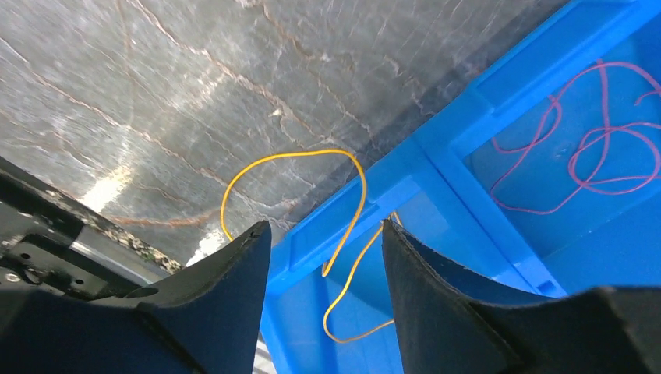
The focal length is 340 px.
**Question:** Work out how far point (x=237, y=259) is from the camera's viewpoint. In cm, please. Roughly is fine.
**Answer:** 10 centimetres

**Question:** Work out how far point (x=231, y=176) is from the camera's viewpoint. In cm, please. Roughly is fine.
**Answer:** 24 centimetres

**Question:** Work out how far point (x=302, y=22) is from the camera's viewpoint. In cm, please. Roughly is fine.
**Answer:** 19 centimetres

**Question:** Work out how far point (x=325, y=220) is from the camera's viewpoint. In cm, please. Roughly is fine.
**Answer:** 22 centimetres

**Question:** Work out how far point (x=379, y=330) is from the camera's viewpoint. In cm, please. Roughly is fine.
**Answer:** 32 centimetres

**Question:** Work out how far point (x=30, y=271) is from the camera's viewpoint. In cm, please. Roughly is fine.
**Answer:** 26 centimetres

